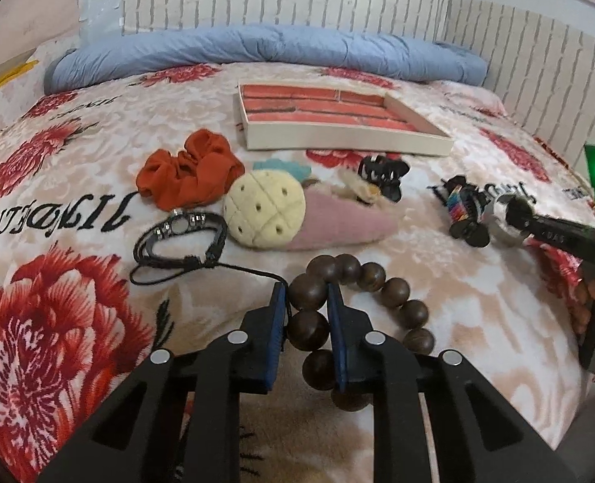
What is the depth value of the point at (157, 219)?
190mm or so.

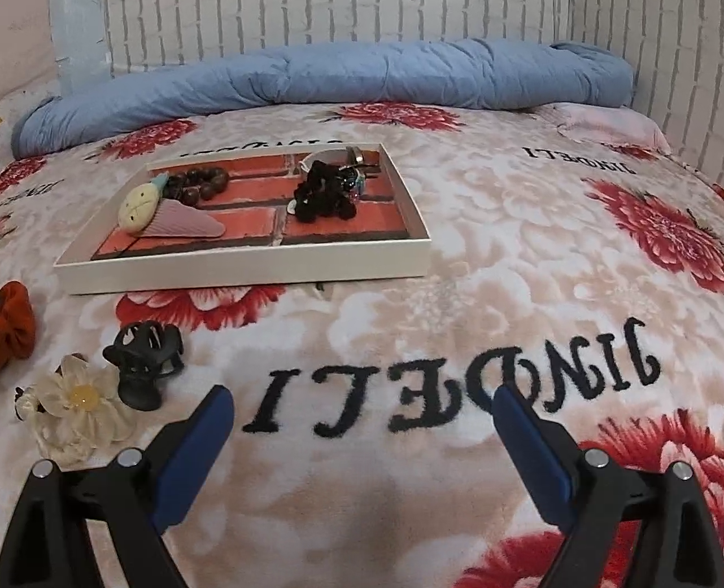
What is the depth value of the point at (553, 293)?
243mm or so.

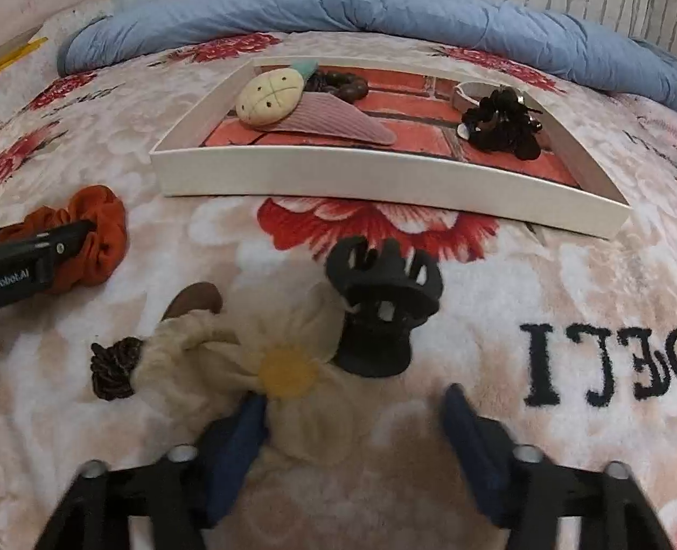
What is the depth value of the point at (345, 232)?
174mm or so.

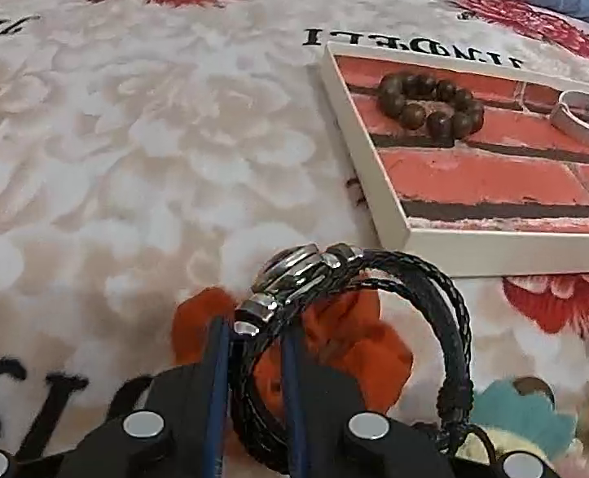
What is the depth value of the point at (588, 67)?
547mm or so.

